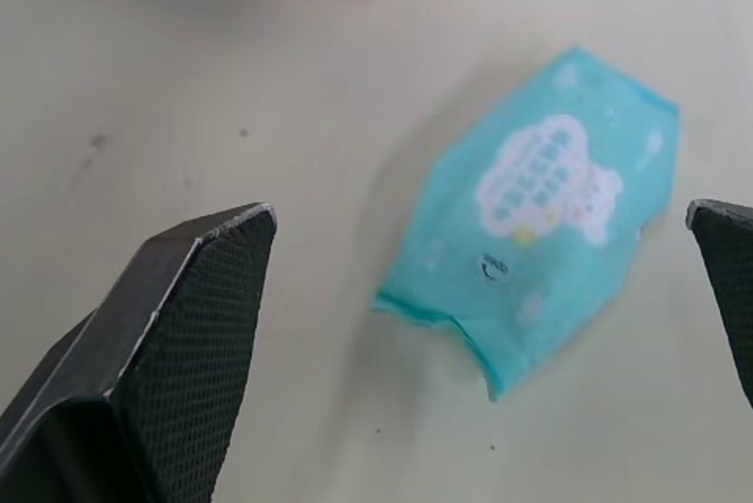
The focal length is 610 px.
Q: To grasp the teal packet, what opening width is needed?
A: ~56 mm.
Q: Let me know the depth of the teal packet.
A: ~148 mm.
